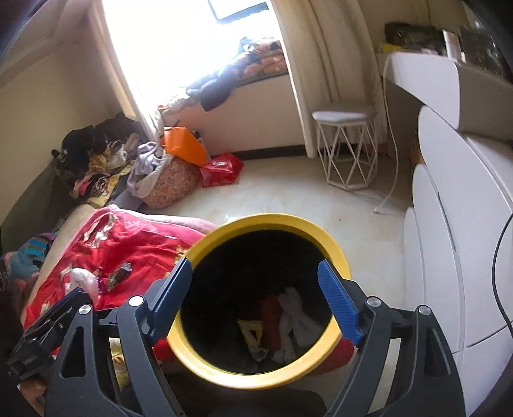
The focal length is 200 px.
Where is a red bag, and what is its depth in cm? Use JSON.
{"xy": [223, 170], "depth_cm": 151.0}
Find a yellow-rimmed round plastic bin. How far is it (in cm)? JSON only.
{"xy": [255, 255], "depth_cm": 36.1}
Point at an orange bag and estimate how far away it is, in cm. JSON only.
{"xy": [180, 142], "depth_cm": 143.4}
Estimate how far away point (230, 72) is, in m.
1.133
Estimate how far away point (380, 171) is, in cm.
104.2
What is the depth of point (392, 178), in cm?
96.7
